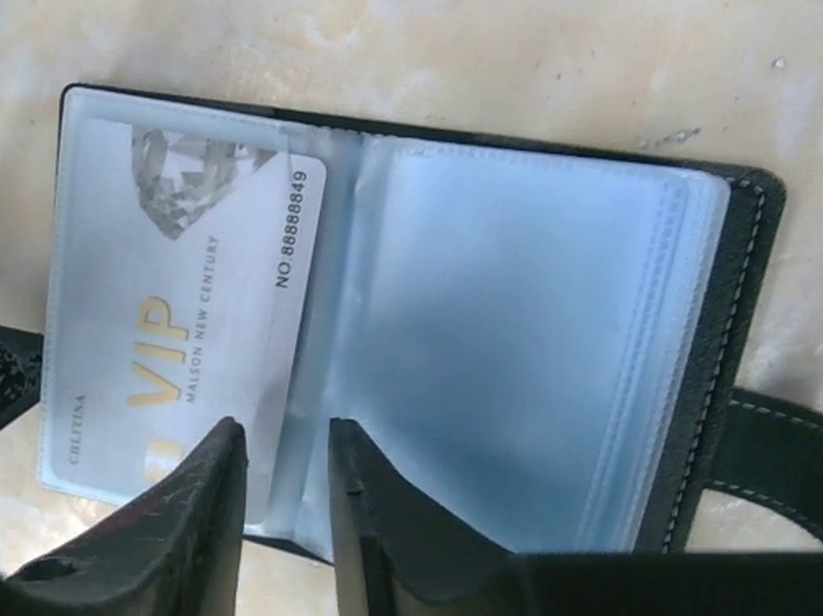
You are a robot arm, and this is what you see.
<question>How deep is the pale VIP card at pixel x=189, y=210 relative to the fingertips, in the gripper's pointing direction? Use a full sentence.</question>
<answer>The approach depth from the fingertips to the pale VIP card at pixel x=189, y=210 is about 42mm.</answer>
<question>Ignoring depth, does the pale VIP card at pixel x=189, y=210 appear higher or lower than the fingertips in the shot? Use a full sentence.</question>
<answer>The pale VIP card at pixel x=189, y=210 is higher in the shot.</answer>
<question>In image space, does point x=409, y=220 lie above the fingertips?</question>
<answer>Yes.</answer>
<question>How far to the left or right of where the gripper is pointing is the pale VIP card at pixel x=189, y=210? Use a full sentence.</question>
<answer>The sideways correction needed to align the end effector with the pale VIP card at pixel x=189, y=210 is 22mm to the left.</answer>
